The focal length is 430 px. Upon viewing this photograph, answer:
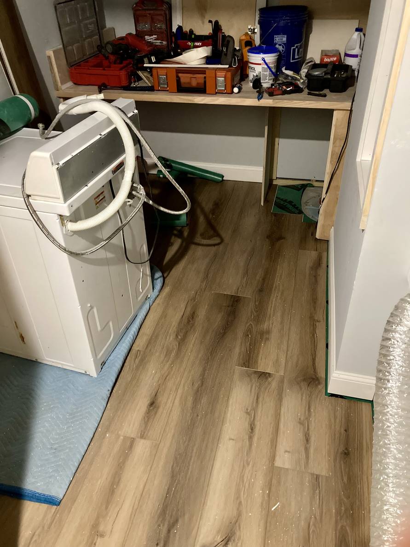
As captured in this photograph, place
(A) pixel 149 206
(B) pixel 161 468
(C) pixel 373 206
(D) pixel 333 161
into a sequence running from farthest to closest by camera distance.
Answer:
(A) pixel 149 206
(D) pixel 333 161
(B) pixel 161 468
(C) pixel 373 206

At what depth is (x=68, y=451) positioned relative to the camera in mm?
1391

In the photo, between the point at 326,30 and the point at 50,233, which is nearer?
the point at 50,233

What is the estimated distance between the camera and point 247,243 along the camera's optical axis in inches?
91.7

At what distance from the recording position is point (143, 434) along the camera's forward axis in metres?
1.45

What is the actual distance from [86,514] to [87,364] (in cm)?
50

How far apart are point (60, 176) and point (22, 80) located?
3.56 feet

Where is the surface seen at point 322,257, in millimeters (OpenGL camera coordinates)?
(603, 81, -2207)

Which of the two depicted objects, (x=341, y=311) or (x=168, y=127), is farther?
(x=168, y=127)

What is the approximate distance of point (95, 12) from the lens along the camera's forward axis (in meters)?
2.34

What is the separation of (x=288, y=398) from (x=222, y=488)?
0.40 metres

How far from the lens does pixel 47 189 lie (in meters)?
1.18

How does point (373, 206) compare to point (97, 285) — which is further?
point (97, 285)

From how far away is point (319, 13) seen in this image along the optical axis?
222 centimetres

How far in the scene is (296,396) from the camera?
5.09ft

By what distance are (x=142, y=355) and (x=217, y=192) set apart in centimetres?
140

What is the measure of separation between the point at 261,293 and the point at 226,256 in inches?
13.3

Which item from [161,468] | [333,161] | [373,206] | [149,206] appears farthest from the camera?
[149,206]

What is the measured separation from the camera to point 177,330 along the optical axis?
1831 mm

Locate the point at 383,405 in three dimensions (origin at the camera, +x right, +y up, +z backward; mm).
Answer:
(442, -327, -1068)

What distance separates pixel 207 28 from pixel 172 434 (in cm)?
212

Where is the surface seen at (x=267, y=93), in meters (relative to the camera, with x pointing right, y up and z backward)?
(0.29, 0.84, -2.02)

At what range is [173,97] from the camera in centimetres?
207
